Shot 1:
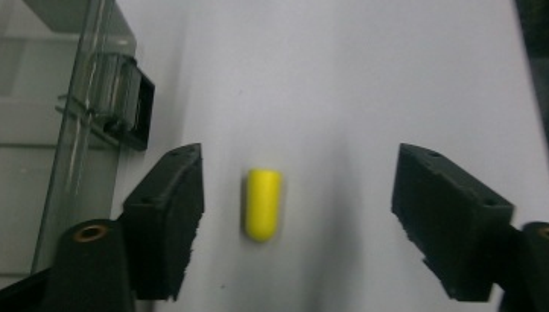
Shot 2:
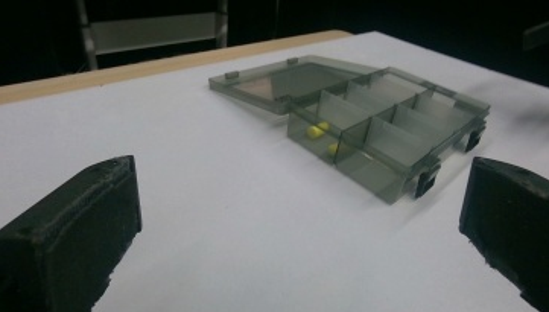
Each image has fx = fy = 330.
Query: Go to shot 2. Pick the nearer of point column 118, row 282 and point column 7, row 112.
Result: Point column 118, row 282
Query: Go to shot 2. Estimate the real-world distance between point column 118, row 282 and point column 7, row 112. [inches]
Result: 9.8 in
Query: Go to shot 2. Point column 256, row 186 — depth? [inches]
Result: 11.1 in
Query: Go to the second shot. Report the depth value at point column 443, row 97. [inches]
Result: 15.7 in
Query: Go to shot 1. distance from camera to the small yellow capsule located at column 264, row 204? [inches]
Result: 4.6 in
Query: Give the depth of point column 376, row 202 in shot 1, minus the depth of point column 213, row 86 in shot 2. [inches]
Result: -11.0 in
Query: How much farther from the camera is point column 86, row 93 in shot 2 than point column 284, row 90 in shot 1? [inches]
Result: 9.2 in
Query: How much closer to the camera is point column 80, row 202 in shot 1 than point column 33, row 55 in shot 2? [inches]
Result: 43.4 in
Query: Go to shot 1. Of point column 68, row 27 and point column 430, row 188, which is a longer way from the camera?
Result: Point column 68, row 27
